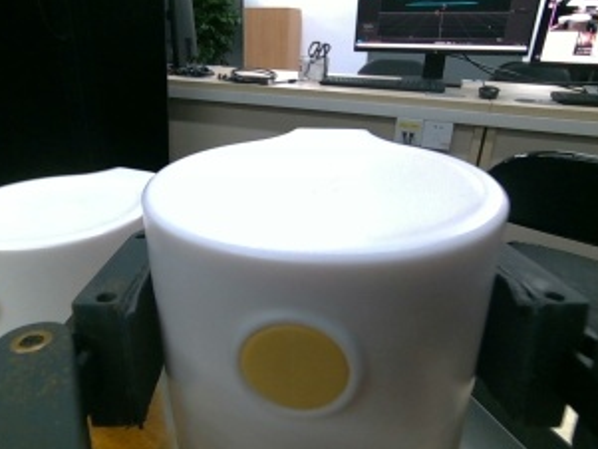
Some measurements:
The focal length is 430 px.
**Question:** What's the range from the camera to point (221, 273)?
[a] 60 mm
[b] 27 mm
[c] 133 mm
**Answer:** a

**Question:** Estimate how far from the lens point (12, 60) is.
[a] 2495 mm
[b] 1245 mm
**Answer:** b

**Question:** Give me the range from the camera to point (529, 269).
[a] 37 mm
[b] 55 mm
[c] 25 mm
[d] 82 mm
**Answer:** d

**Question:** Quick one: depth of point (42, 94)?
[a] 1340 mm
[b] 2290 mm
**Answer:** a

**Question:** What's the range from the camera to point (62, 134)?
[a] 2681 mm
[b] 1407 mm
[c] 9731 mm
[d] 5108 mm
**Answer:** b

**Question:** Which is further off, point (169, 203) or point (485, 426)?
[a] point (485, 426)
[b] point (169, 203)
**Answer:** a

